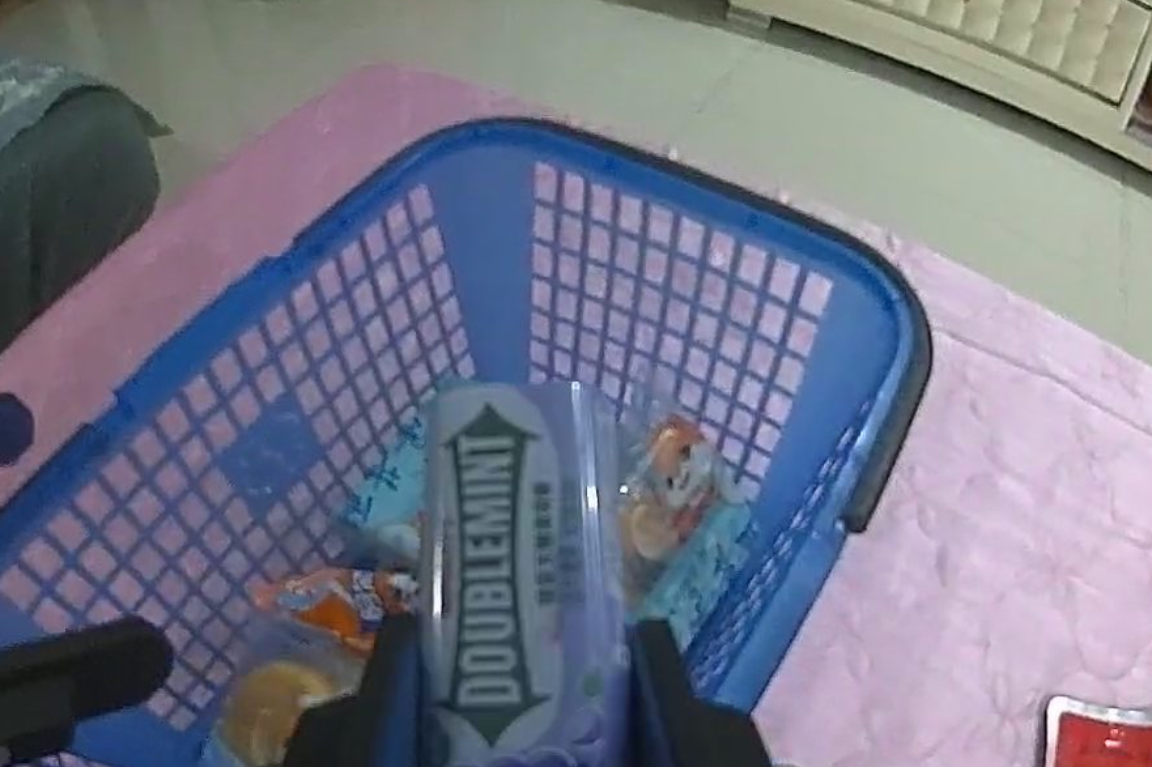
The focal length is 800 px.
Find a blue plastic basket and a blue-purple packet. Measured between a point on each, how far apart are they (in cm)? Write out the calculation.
Blue plastic basket: at (502, 250), depth ≈ 29.0 cm
Blue-purple packet: at (523, 728), depth ≈ 9.8 cm
Offset across the image ≈ 10.5 cm
Depth offset = 29.0 - 9.8 = 19.2 cm
Distance = √(offset across the image² + depth offset²) = √(10.5² + 19.2²) = 21.9 cm
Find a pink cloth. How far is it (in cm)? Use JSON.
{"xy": [1076, 527], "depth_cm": 29.0}
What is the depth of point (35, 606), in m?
0.19
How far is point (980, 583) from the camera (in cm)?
28.0
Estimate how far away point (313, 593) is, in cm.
26.6
